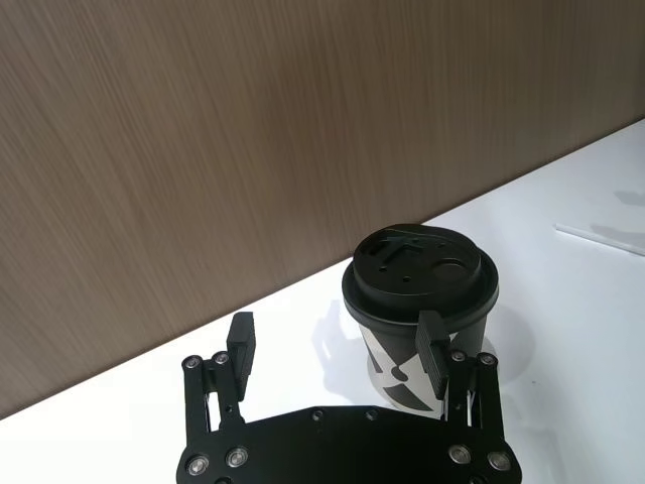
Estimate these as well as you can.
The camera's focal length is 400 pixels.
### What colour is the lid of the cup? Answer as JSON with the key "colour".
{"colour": "black"}

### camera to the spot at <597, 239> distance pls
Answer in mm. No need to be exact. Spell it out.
three hundred fifty millimetres

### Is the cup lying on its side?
No, the cup is standing upright.

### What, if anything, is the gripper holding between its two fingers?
The gripper is holding nothing; its fingers are open.

